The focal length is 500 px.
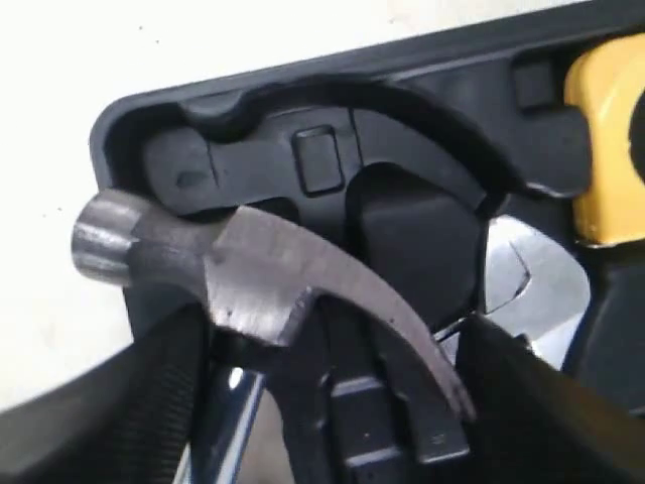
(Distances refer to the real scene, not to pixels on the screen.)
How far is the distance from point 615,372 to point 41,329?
7.38 inches

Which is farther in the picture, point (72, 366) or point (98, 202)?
point (72, 366)

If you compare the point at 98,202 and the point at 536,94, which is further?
the point at 536,94

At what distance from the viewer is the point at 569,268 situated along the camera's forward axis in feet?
0.496

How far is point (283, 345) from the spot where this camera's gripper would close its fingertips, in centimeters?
2.3

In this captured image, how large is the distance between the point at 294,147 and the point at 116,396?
9.9cm

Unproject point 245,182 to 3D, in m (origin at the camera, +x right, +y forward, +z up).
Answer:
(-0.024, 0.157, 0.013)

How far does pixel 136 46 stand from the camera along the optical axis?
0.520 ft

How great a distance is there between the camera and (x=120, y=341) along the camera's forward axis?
16.7 cm

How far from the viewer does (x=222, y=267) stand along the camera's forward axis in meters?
0.102

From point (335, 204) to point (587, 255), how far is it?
0.263ft

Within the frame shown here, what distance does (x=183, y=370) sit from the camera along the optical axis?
9.9 centimetres

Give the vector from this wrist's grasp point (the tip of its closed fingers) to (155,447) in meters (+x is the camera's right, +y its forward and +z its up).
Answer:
(-0.031, -0.033, -0.006)

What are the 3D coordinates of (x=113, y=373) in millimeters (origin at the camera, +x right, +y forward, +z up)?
(-35, 83, -25)

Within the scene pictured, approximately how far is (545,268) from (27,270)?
6.48 inches

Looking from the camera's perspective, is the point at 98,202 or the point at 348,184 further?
the point at 348,184

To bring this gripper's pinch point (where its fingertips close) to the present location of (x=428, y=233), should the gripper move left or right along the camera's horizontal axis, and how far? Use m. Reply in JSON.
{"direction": "right", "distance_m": 0.031}

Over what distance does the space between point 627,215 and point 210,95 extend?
0.126 meters

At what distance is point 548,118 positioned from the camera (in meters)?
0.147

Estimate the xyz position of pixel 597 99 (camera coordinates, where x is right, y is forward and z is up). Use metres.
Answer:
(0.079, 0.144, 0.035)

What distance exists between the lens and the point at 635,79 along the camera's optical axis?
0.466 ft

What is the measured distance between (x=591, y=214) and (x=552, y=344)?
4.1 cm

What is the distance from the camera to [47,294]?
166mm

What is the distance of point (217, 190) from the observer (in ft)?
0.514

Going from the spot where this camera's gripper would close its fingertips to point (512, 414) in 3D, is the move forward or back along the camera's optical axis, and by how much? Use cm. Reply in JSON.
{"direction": "back", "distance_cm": 2.9}
